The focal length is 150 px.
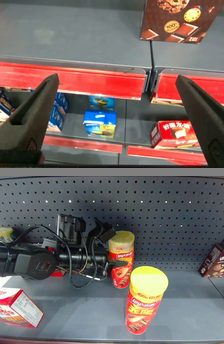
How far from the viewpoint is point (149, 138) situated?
1.773 ft

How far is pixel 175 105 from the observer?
23.96 inches

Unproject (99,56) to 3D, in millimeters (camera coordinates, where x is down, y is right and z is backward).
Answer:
(-39, -18, -214)

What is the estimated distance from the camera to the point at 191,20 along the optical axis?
19.9 cm

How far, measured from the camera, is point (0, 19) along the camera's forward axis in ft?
0.859

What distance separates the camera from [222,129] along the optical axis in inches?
3.01

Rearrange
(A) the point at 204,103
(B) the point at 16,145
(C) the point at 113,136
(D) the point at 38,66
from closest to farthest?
(B) the point at 16,145 → (A) the point at 204,103 → (D) the point at 38,66 → (C) the point at 113,136

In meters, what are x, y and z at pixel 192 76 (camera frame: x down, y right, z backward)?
(-0.010, 0.102, -0.197)

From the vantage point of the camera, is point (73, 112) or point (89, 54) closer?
point (89, 54)

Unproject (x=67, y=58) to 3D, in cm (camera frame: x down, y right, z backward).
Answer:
(-3.5, -6.2, -21.0)

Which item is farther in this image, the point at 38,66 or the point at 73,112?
the point at 73,112

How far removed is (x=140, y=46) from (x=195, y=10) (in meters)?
0.079

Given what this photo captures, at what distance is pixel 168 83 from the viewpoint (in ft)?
0.663

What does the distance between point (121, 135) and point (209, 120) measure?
489 millimetres

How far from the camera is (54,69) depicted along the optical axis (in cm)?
20.3

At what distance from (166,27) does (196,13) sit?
0.123ft

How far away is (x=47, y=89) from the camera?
0.099 meters

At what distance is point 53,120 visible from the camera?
0.466 meters

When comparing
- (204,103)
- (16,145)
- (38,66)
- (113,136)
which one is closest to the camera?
(16,145)

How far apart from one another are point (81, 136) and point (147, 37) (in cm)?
42.6

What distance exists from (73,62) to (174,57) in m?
0.138

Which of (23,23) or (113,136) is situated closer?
(23,23)

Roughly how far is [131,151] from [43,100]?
514 millimetres
